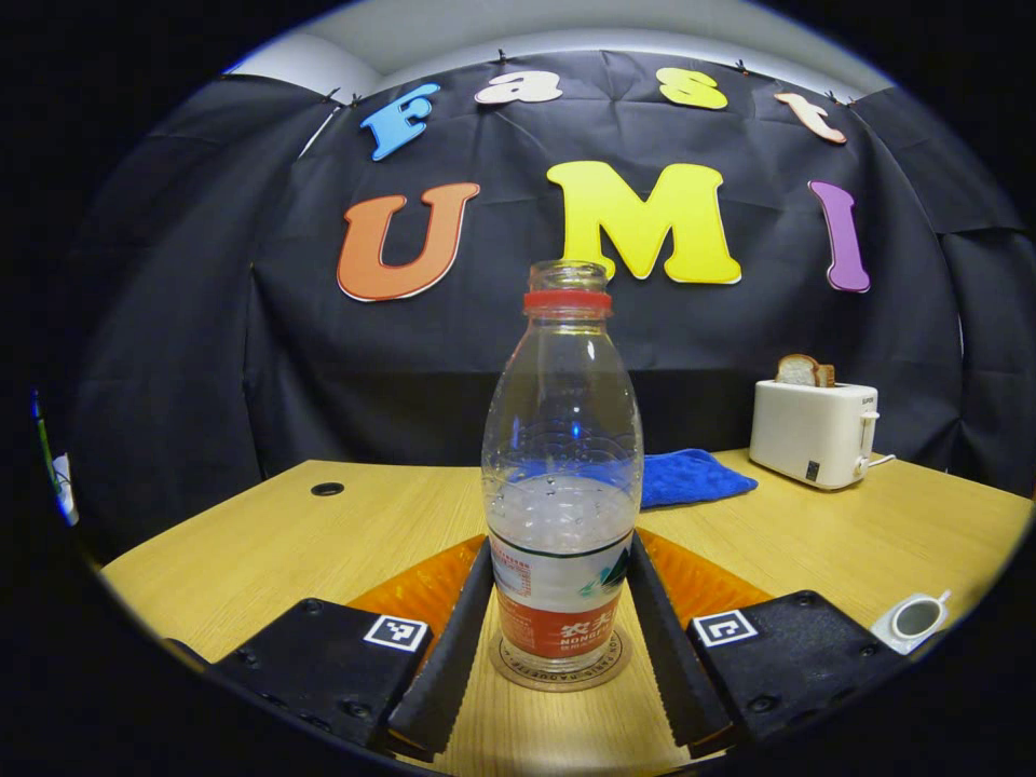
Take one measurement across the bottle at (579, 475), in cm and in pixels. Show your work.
Physical span ≈ 5.3 cm
Opposite edges: (482, 475), (642, 475)
Span in pixels = 642 - 482 = 160 px
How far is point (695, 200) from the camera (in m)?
0.51
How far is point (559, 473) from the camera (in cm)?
9.9
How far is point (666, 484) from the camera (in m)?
0.41
